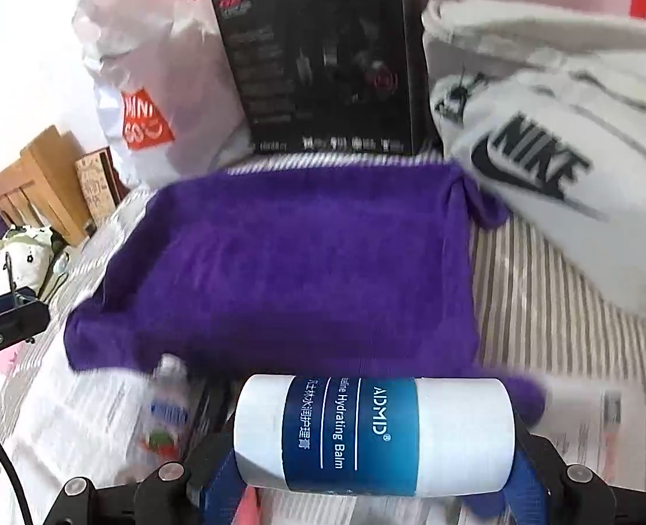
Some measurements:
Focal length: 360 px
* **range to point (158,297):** 310 mm
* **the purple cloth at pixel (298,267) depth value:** 293 mm
